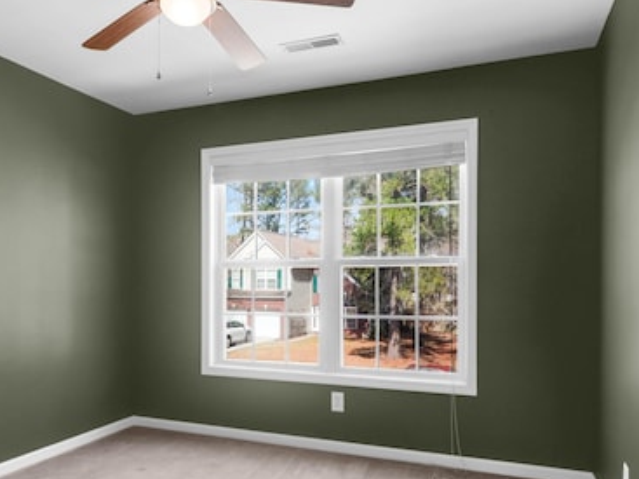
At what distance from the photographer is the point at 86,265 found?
3.96m

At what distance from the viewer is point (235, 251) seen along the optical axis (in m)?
4.28

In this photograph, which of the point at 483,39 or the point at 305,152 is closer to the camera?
the point at 483,39

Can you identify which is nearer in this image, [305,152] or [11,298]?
[11,298]

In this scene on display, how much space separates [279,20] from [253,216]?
5.27 feet

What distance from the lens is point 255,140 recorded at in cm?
415

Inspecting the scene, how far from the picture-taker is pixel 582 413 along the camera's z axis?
326 cm

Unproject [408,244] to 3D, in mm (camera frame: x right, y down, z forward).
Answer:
(594, 47, 3781)

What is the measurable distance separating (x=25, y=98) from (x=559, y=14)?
10.5 ft

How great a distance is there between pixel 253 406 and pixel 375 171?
1.91 metres

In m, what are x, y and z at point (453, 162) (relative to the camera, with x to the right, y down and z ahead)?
(0.85, -0.48, 3.64)

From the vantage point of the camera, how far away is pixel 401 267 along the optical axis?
3.78 m

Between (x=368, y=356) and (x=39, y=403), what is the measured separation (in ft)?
7.38

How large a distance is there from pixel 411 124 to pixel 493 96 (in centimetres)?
52

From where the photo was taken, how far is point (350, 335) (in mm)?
3884

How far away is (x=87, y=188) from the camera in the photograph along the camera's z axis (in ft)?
13.2

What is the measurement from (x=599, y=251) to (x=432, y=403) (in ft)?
4.42

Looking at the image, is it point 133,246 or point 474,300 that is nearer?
point 474,300

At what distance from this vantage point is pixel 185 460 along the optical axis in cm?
347

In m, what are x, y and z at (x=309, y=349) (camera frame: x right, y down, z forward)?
(-0.08, 0.82, 3.99)

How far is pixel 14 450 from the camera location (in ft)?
10.7
